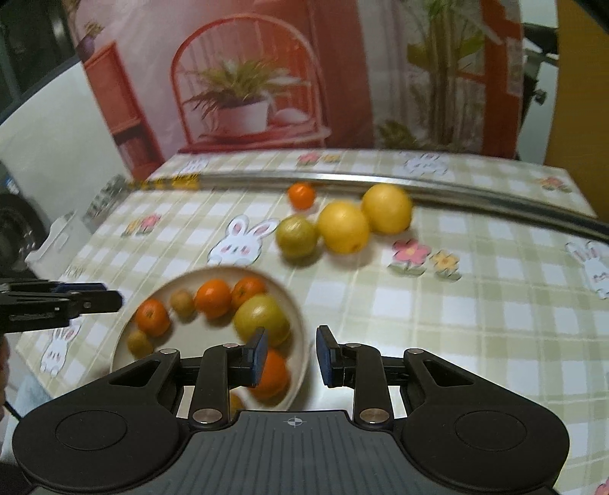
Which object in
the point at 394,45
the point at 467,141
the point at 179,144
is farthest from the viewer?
the point at 179,144

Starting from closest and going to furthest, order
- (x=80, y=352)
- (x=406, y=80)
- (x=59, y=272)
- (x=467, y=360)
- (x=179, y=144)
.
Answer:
1. (x=467, y=360)
2. (x=80, y=352)
3. (x=406, y=80)
4. (x=179, y=144)
5. (x=59, y=272)

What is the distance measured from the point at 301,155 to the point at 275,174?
0.14 metres

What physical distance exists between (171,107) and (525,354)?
101.7cm

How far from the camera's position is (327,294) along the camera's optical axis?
0.30m

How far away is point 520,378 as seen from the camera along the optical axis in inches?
7.15

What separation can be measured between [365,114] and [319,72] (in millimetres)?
168

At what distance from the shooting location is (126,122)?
0.80 metres

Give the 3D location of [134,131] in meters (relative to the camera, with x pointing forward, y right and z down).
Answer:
(0.830, -0.576, -0.495)

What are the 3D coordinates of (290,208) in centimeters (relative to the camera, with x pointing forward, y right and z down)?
(42.5, -0.4, -8.9)

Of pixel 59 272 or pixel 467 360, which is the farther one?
pixel 59 272

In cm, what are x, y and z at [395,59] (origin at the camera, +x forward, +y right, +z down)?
(52.8, 24.8, -50.8)

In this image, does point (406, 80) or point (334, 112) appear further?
point (334, 112)

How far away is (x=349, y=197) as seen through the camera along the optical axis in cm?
41.5

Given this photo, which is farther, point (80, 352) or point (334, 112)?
point (334, 112)

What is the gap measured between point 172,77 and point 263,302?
81.0cm

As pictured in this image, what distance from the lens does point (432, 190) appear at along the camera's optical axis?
354 mm

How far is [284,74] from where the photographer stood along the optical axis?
62.6 centimetres

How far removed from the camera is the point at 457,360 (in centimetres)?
21.5

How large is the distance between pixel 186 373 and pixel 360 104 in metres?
0.76

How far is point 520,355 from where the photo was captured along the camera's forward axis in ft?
0.64

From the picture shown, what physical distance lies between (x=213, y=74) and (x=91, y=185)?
3.348 feet

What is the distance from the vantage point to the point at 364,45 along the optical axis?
52.0 cm
